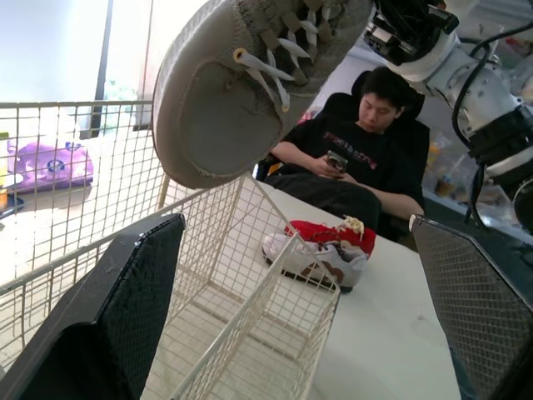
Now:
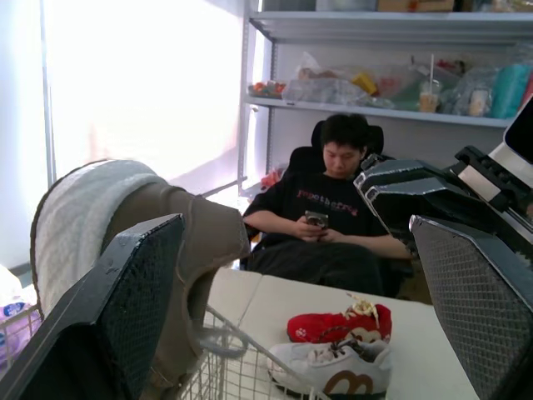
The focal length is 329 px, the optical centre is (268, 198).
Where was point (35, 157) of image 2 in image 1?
[95, 34]
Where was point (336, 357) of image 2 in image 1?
[320, 250]
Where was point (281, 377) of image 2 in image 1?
[270, 252]
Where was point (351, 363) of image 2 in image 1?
[330, 257]
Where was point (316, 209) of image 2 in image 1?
[338, 152]
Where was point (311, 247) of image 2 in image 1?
[324, 181]
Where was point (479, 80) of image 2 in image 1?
out of view
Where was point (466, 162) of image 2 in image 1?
moved
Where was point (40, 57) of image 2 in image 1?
out of view
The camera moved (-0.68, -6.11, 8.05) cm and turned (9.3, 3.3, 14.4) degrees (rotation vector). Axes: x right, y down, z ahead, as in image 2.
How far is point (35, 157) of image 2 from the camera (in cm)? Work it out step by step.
In image 1: (95, 34)
Lens distortion: small
With the camera's turn undone = (95, 34) rotated by (-9.3, -3.3, -14.4) degrees = (52, 139)
Shift in y = 139 - 157 = -18 px
Pixels from centre = 139 - 198 = -59 px
Depth = (focal length * move down - pixels from centre * move ahead) / shift = (329 * (-6.11) - (-59) * 8.05) / (-18) = (-2010.19 - (-474.95)) / (-18) = -1535.24 / (-18) = 85.3 cm
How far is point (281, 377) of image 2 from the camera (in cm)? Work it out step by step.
In image 1: (270, 252)
Lens distortion: small
With the camera's turn undone = (270, 252) rotated by (-9.3, -3.3, -14.4) degrees = (272, 308)
Shift in y = 308 - 377 = -69 px
Pixels from centre = 308 - 198 = 110 px
Depth = (focal length * move down - pixels from centre * move ahead) / shift = (329 * (-6.11) - 110 * 8.05) / (-69) = (-2010.19 - 885.5) / (-69) = -2895.69 / (-69) = 42.0 cm
